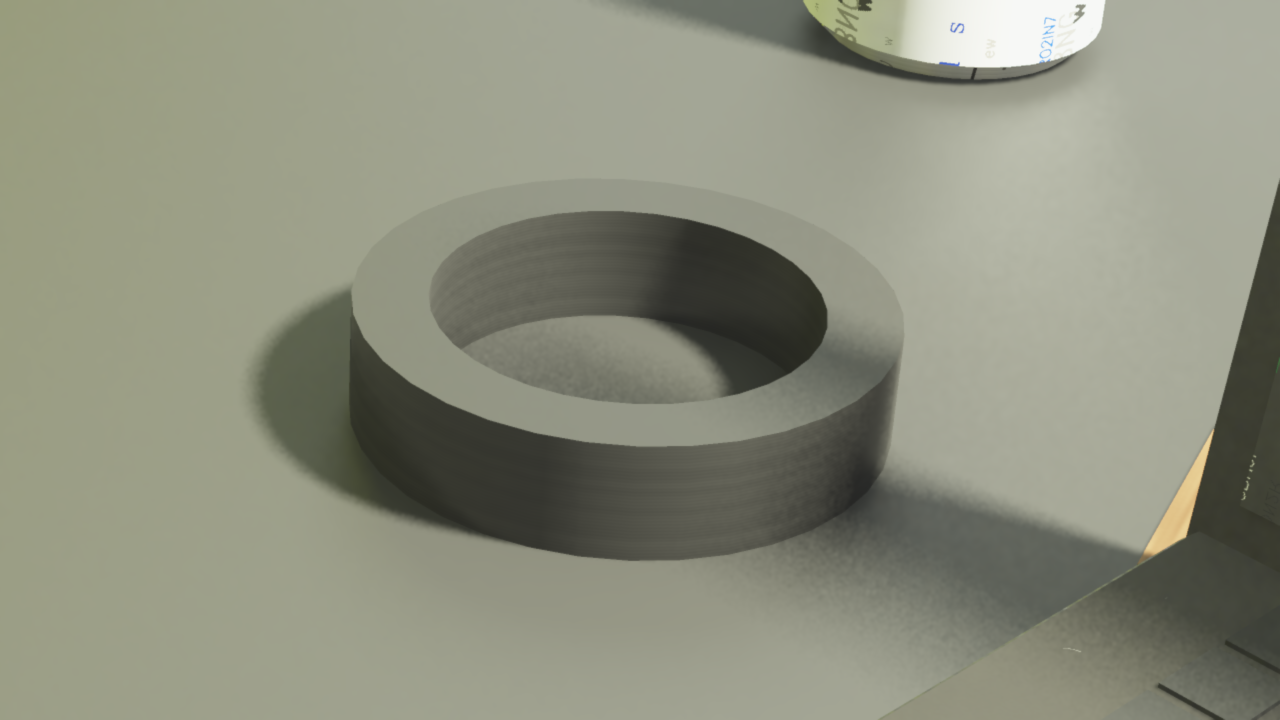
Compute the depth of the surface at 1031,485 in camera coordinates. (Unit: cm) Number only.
57.9
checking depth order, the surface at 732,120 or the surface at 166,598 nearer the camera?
surface at 166,598
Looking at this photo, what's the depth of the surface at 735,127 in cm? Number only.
70.8
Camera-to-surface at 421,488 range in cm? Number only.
55.7
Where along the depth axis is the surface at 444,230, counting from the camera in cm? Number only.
60.2
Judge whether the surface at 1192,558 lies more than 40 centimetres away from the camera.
yes
